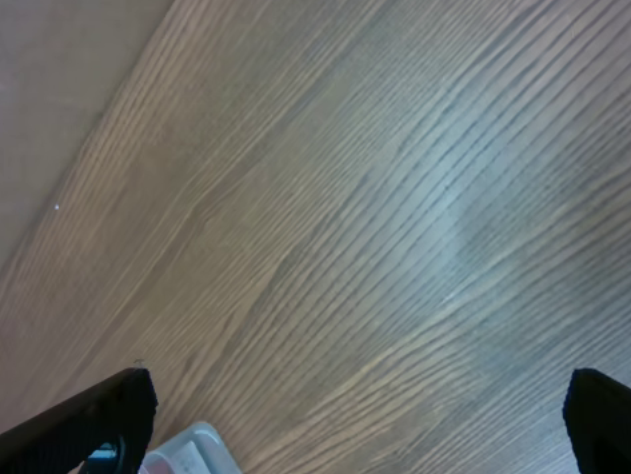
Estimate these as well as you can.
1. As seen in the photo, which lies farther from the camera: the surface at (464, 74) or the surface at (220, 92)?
the surface at (220, 92)
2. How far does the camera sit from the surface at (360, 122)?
14.0 in
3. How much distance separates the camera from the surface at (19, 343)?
23.1 in
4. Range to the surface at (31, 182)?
19.6 in
